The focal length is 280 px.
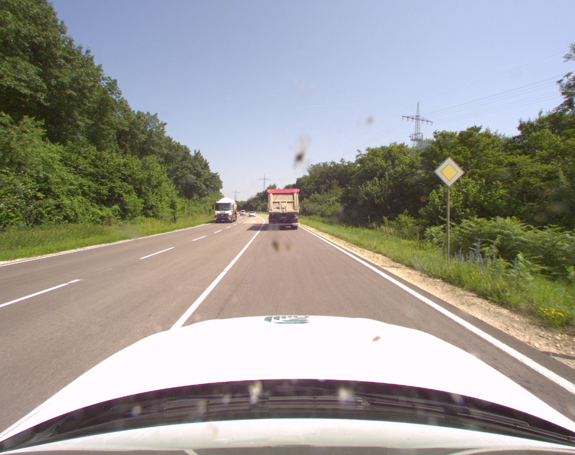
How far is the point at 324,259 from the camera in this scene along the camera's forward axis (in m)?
8.87

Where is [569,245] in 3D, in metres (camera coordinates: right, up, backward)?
(6.22, -0.38, -6.27)

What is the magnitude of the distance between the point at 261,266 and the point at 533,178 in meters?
20.3

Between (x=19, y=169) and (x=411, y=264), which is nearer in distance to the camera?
(x=411, y=264)

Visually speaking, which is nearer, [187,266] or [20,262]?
[187,266]

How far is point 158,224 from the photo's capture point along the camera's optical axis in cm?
2814

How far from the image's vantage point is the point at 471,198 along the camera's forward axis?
14157 millimetres

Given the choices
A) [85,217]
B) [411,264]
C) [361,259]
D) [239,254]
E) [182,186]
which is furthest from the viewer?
[182,186]

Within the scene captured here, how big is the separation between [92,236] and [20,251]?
19.8 feet

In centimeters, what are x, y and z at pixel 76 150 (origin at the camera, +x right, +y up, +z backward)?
(-1840, 658, -2343)

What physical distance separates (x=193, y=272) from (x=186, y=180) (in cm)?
6164

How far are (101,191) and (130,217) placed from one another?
14.1 feet

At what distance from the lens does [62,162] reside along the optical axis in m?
20.4

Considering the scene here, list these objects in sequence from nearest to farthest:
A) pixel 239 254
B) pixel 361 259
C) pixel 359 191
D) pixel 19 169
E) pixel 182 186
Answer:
pixel 361 259
pixel 239 254
pixel 19 169
pixel 359 191
pixel 182 186

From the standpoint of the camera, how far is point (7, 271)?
7558 millimetres

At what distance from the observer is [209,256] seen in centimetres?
973

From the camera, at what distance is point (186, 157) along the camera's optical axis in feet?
207

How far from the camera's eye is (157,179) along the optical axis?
1240 inches

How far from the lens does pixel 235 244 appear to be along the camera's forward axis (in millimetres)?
13081

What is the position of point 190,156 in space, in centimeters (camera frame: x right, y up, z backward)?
(-2626, 1900, -7314)

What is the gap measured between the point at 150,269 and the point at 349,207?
102 ft

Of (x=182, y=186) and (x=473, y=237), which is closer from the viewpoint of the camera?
(x=473, y=237)

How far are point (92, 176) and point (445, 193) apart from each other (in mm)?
25357
